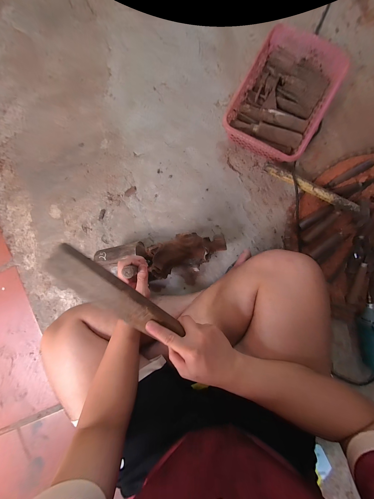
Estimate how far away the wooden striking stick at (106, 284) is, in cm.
27.7
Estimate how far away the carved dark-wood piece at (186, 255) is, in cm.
50.3
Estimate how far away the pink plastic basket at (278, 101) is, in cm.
51.4
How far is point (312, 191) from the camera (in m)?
0.49
